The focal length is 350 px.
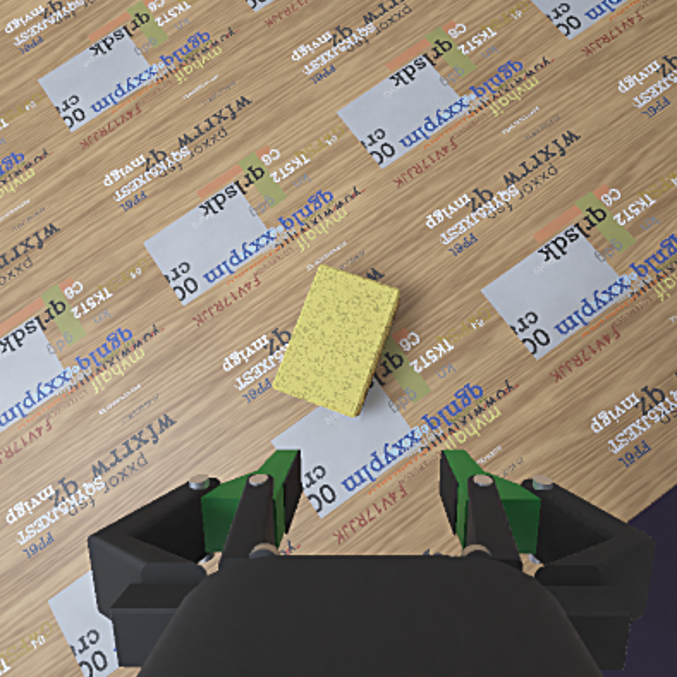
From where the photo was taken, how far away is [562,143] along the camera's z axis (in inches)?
11.31

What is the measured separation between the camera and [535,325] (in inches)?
10.30

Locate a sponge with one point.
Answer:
(337,341)

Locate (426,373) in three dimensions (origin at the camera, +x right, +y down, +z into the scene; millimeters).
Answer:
(72, 29, 267)

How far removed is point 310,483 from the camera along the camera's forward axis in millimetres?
264

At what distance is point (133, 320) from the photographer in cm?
31.2

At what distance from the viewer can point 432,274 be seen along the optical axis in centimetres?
28.2

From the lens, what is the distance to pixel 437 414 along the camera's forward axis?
0.26 m

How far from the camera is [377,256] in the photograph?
29.1 centimetres

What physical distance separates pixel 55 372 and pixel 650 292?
48.0 centimetres

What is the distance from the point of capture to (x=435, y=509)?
246mm

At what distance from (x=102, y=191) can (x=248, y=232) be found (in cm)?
14.0

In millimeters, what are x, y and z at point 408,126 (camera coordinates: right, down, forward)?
(64, -181, 311)

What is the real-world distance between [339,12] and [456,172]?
0.634 ft
